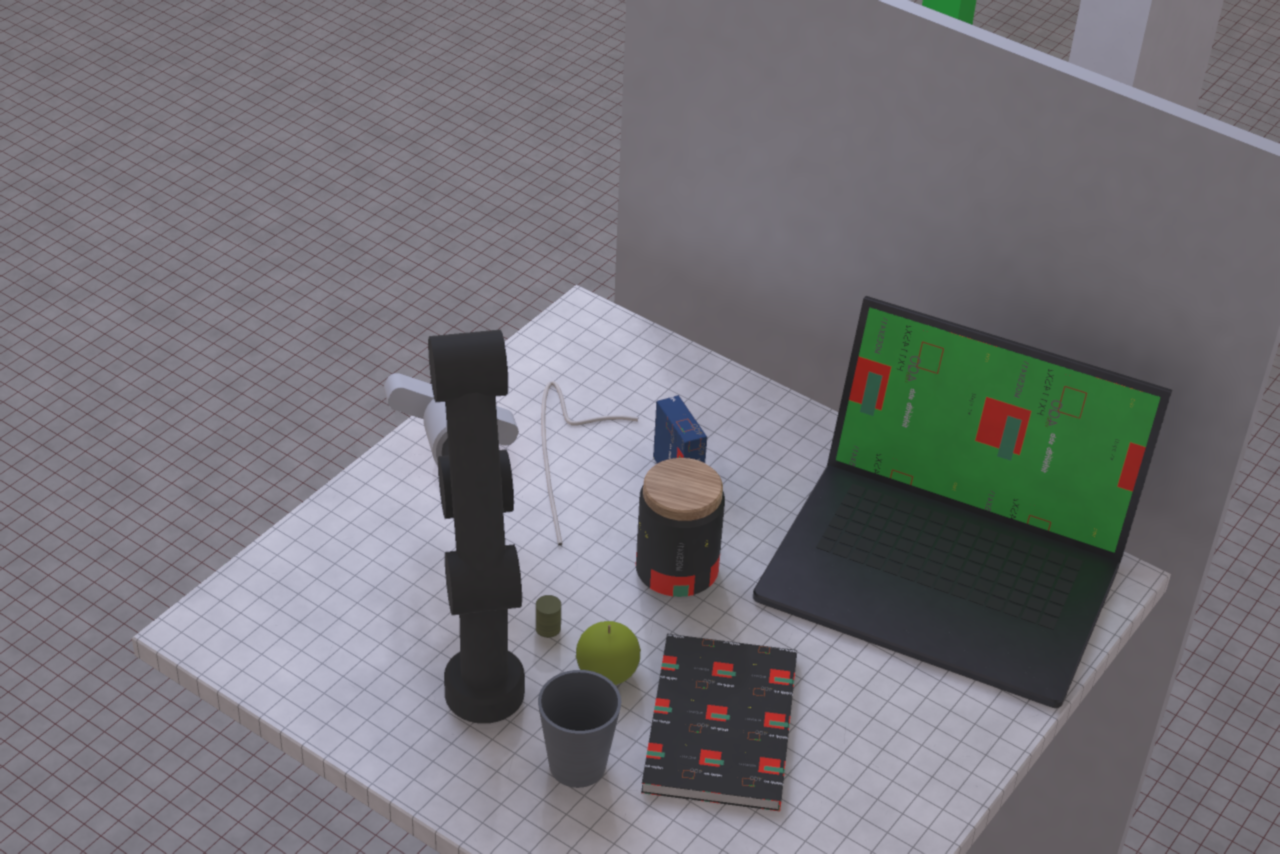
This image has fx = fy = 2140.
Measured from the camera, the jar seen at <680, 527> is 2.16 m away.
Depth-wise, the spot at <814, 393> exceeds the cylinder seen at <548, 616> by 0.45 m.
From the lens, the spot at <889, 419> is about 2.33 m away.
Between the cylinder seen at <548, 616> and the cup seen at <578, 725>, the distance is 0.14 m.
